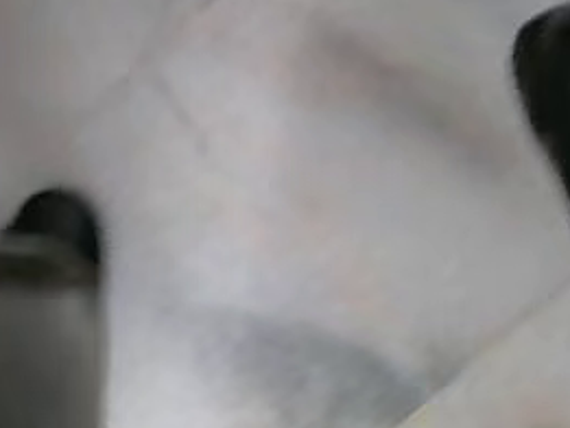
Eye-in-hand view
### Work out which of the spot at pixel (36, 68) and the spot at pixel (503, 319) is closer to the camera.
Pretty sure it's the spot at pixel (36, 68).

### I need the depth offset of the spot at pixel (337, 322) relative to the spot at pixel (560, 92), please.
By about 55.5 cm.

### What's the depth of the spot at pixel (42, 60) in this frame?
Looks like 58.8 cm.

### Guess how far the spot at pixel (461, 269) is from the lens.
Depth: 66.7 cm.

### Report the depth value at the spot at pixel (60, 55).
I'd estimate 59.0 cm.

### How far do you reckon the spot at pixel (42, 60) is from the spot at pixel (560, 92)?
It comes to 53.5 cm.

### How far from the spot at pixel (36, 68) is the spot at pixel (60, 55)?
I'd say 1.9 cm.

